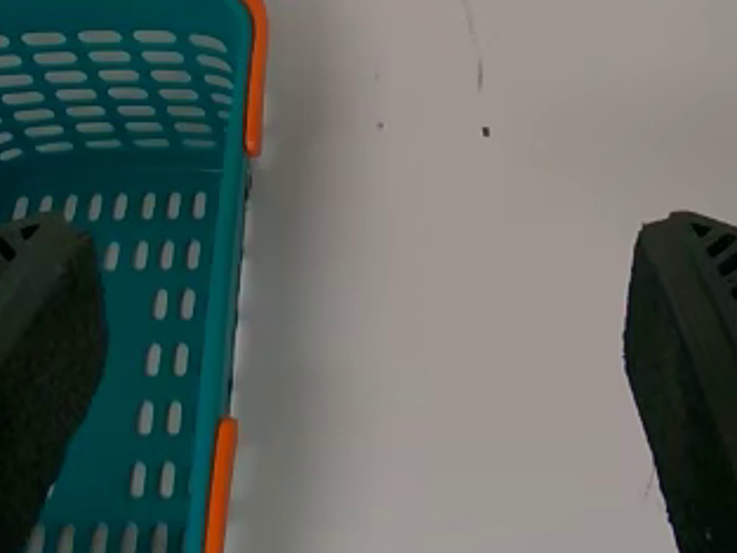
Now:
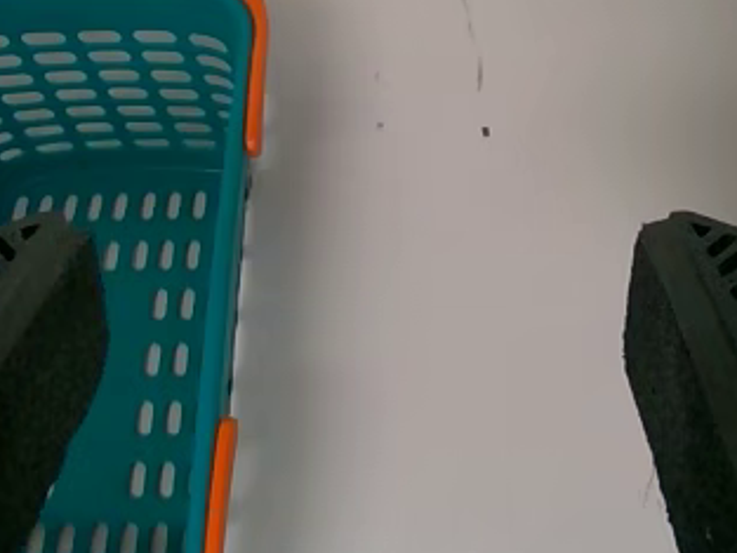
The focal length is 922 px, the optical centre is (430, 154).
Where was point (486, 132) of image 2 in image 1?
[485, 134]
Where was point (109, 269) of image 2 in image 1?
[109, 269]
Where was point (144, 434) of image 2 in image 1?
[144, 434]
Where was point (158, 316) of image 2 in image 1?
[159, 316]
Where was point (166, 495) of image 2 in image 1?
[166, 495]
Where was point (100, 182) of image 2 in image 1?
[99, 182]
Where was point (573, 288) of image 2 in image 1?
[573, 289]
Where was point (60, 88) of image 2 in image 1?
[59, 88]
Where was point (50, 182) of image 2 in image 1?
[50, 182]
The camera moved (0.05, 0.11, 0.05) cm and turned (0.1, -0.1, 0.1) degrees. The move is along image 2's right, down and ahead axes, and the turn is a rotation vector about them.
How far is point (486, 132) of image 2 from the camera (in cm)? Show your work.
Same point in image 1: (485, 134)
Lens distortion: small
Without the rotation = (485, 134) rotated by (-0.1, 0.1, -0.1) degrees = (487, 136)
Parallax in y = 136 − 132 = 4 px, too small to triangulate
Depth ≈ 49.7 cm
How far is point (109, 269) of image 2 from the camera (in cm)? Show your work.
Same point in image 1: (109, 269)
Lens distortion: small
Without the rotation = (109, 269) rotated by (-0.1, 0.1, -0.1) degrees = (111, 271)
Parallax in x = 111 − 109 = 2 px, too small to triangulate
Depth ≈ 59.0 cm
